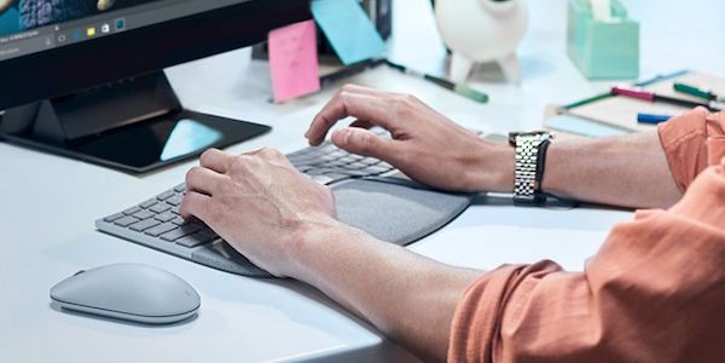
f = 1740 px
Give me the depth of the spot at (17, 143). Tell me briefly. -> Somewhere near 1.71 metres.
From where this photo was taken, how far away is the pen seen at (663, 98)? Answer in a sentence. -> The pen seen at (663, 98) sits about 1.82 metres away.
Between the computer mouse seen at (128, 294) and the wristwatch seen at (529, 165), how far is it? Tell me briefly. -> Straight line: 0.43 metres.
